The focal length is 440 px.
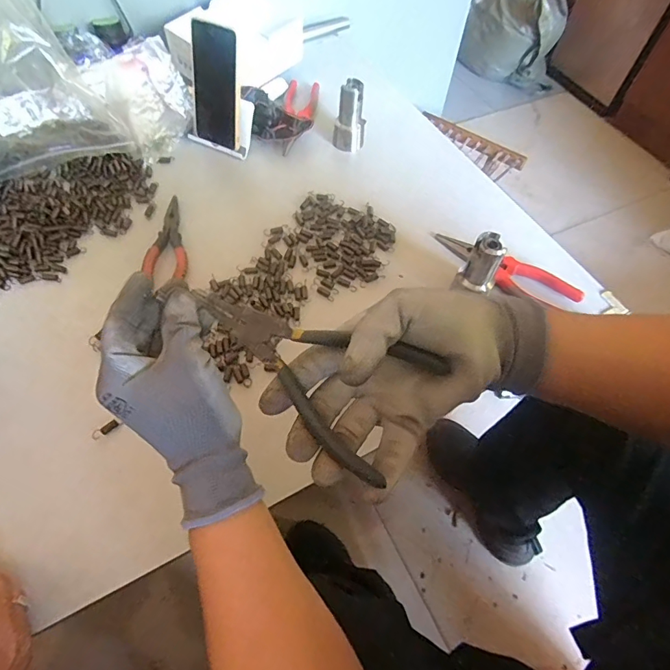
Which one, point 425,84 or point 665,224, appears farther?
point 425,84

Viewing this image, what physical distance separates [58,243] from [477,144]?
3.093ft

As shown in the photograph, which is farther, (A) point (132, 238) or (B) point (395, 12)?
(B) point (395, 12)

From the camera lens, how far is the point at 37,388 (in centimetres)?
48.5

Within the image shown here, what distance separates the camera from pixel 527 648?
72.8cm

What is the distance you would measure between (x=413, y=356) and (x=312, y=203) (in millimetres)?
424

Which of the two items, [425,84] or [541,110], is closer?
[425,84]

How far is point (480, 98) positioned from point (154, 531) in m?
1.745

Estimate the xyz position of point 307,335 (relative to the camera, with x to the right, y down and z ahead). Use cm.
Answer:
(-1.8, 0.0, 28.4)

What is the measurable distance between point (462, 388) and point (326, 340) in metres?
0.089

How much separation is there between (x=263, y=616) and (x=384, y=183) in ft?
1.937

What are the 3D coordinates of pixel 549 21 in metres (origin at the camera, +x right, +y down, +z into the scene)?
(0.686, -1.004, 1.412)

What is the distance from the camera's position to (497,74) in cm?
163.9

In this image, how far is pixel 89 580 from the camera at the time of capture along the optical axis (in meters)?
0.388

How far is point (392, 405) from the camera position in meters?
0.283

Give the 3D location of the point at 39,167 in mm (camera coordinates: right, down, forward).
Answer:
(-417, -236, 624)

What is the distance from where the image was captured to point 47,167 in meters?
0.630

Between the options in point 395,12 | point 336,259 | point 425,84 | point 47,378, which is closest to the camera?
point 47,378

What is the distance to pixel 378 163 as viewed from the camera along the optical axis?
2.281 ft

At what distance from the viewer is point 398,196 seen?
671 millimetres

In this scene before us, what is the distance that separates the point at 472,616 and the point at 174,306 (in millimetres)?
748

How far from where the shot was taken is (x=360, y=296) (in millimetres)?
560

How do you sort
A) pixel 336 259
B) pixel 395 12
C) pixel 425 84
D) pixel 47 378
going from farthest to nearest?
pixel 425 84 > pixel 395 12 > pixel 336 259 > pixel 47 378
